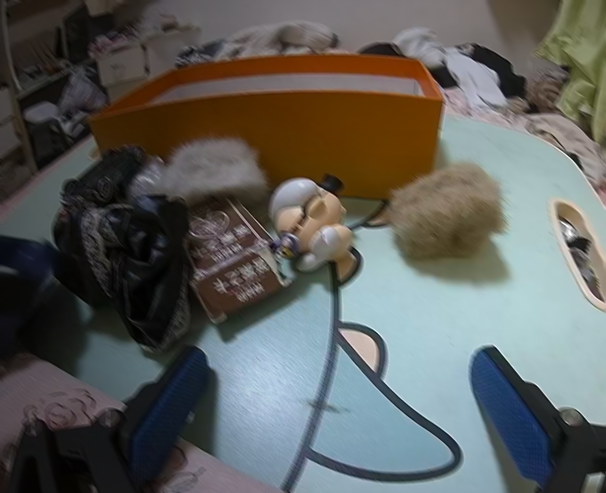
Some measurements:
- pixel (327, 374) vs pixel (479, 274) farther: Pixel (479, 274).
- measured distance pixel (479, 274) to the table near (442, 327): 40 mm.
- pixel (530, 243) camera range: 147 mm.
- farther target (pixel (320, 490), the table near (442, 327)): The table near (442, 327).
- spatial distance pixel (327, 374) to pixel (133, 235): 89 mm.
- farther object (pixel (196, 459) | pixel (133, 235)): Pixel (133, 235).
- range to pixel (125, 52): 1140 mm.
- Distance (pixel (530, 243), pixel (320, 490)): 165 mm.
